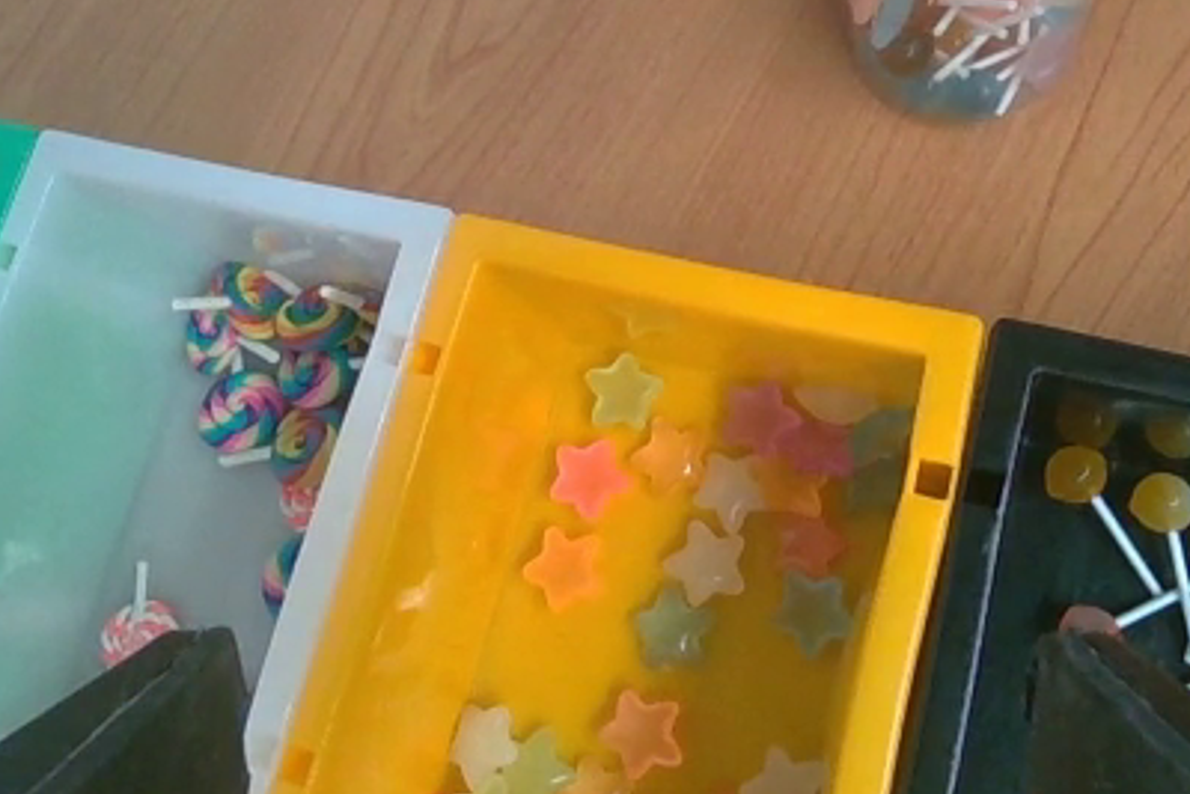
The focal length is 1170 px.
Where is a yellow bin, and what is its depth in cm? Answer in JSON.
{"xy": [438, 628], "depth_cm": 28.2}
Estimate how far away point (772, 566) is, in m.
0.301
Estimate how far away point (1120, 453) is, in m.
0.283
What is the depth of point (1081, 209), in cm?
31.5
